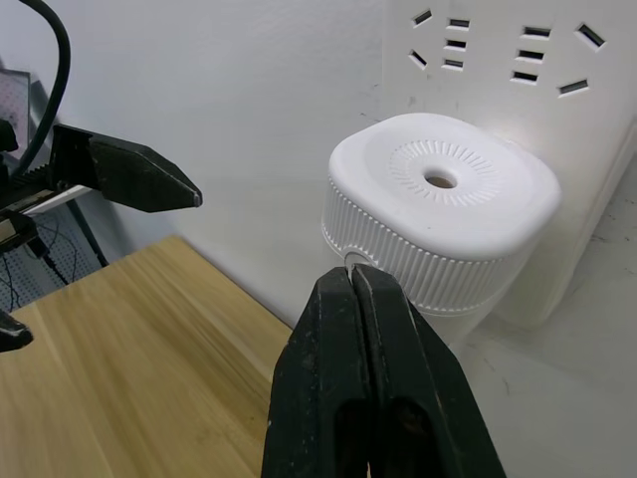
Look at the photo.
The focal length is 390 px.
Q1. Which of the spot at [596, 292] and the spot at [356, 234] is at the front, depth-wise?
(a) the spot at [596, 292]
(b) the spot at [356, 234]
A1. b

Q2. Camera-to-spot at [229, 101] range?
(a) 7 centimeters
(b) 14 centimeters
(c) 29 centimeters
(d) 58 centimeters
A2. c

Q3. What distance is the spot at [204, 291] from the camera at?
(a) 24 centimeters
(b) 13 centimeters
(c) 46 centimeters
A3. c

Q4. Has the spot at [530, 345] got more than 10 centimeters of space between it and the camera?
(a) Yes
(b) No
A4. a

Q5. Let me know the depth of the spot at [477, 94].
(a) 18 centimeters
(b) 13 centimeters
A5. b

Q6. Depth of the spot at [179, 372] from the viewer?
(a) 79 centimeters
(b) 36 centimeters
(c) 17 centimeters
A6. b

